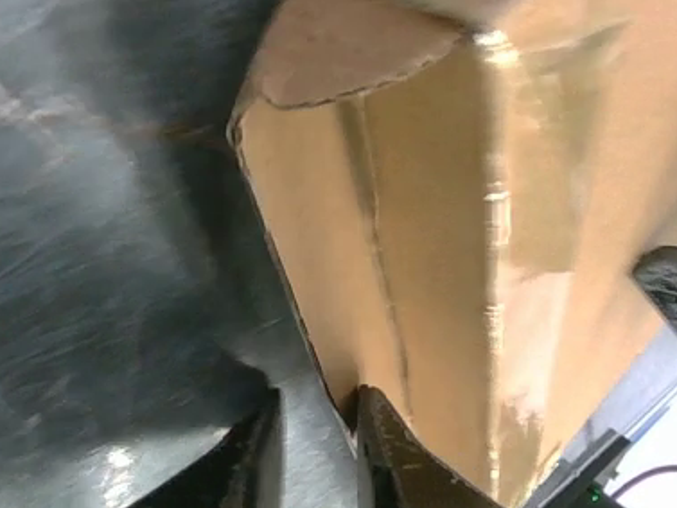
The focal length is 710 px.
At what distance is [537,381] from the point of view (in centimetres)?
15.5

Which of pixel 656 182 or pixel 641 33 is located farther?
pixel 656 182

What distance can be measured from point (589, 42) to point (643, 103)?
3.4 cm

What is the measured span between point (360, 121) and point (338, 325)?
0.040m

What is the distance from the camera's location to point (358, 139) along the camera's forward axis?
0.343ft

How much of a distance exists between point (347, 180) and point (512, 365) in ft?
0.170

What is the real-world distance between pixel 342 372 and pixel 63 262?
0.201 ft

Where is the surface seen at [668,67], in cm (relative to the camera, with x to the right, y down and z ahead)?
(5.6, -3.1, 12.2)

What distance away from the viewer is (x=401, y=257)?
121 mm

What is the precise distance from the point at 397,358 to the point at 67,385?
6.7cm

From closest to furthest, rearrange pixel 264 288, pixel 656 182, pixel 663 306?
1. pixel 264 288
2. pixel 656 182
3. pixel 663 306

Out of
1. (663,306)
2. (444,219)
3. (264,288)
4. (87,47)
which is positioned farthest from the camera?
(663,306)

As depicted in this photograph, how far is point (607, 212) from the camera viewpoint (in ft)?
0.453

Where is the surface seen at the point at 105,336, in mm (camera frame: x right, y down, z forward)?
(-35, 12, 104)

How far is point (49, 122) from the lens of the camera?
0.082m

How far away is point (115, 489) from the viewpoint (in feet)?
0.403

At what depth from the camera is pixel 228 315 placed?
12.3 cm

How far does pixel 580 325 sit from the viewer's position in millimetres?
166

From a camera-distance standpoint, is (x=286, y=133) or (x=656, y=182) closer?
(x=286, y=133)

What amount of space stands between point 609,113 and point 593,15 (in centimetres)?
2.5

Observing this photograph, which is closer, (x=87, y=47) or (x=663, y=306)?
(x=87, y=47)

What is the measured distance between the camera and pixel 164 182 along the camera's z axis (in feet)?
0.323

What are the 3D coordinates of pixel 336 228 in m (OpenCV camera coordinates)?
(0.000, -0.004, 0.112)
